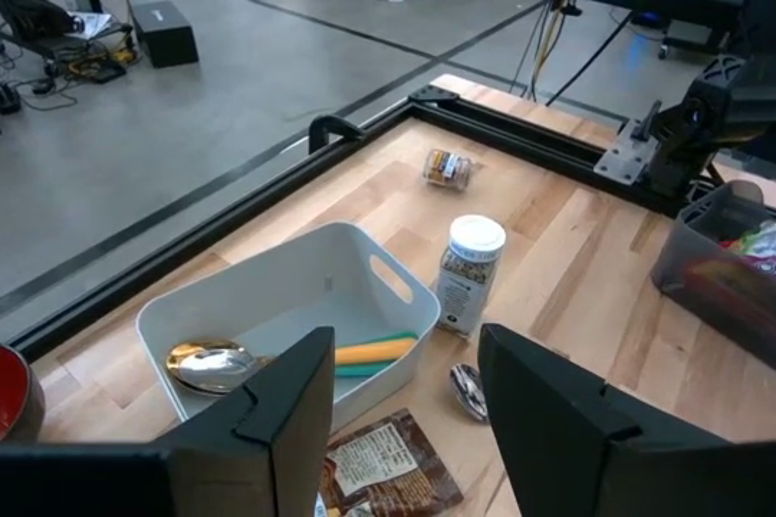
<question>I need the brown sachet at (385, 480) at the spoon at (210, 365). Do I move it left or right in the picture?</question>
<answer>left</answer>
<question>From the camera's view, is my hand to the left of the white bin at (306, 286)? Yes or no?</question>
<answer>No</answer>
<question>Which direction in the image, down or up, should the brown sachet at (385, 480) be moved toward the spoon at (210, 365)?</question>
<answer>up</answer>
